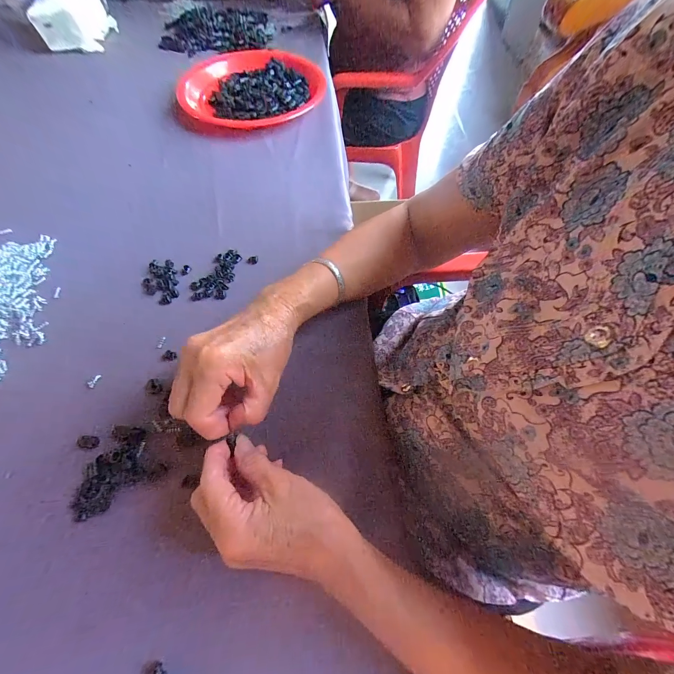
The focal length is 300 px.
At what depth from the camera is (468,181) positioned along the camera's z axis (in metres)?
0.272

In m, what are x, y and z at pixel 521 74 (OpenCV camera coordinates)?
(1.239, -1.762, 2.027)

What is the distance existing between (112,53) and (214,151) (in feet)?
1.554

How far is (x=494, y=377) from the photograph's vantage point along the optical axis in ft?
0.690

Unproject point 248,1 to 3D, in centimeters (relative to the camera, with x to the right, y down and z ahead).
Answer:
(-22.2, -84.2, 75.7)

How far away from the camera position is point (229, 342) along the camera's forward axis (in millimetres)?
226

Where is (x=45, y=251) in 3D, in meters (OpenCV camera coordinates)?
(-0.378, -0.110, 0.392)

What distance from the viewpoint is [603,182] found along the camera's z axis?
0.182 meters

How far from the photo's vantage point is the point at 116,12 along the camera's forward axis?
2.469ft

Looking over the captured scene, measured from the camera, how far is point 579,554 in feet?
0.578

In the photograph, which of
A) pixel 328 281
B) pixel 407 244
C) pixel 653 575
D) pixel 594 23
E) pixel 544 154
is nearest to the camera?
pixel 653 575

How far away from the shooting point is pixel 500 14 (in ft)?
5.690

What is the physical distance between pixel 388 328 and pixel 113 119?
1.904 feet

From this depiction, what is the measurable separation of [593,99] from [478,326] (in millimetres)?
150

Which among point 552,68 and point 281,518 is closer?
point 281,518

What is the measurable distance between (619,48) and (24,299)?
1.863 ft

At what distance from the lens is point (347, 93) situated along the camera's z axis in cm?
69.3

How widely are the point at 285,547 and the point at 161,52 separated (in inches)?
38.79

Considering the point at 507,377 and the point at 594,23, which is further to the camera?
the point at 594,23

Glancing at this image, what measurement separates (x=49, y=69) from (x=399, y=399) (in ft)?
3.108

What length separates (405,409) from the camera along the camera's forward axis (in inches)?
12.29

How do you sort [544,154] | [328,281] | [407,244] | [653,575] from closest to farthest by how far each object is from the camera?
[653,575]
[544,154]
[328,281]
[407,244]

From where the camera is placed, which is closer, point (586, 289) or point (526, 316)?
point (586, 289)
